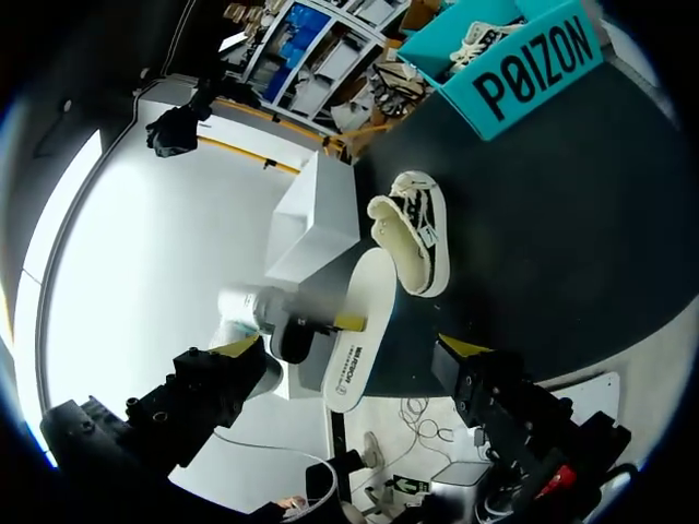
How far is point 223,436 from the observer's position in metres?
1.039

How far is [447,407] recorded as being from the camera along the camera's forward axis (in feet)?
3.083

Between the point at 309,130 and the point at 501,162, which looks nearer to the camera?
the point at 501,162

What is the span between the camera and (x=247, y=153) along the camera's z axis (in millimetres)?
1381

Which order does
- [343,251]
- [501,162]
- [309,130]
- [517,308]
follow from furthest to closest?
1. [309,130]
2. [343,251]
3. [501,162]
4. [517,308]

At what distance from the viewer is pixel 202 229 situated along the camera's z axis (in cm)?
143.8

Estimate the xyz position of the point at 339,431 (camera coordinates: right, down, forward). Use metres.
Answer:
(-0.096, 1.393, 1.482)

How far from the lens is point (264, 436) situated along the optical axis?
120.5 cm

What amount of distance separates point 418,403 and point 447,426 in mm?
234

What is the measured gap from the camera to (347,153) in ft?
7.826

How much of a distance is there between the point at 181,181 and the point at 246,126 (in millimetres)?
854

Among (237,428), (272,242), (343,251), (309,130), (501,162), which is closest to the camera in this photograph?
(501,162)

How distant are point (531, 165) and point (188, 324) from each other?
5.703 ft

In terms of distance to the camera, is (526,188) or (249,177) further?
(249,177)

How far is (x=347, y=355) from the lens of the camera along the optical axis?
29.2 centimetres

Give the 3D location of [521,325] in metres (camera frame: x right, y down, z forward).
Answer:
(0.236, 0.092, 0.246)

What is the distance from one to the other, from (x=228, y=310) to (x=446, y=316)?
43.8 cm

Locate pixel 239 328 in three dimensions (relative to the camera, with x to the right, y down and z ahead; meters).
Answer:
(-0.233, 0.144, 0.429)

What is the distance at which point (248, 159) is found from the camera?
1.825 metres

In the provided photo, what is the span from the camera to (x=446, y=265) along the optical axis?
1.215 ft

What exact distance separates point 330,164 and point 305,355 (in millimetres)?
546

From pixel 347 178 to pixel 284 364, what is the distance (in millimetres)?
1051

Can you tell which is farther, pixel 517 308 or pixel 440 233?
pixel 440 233
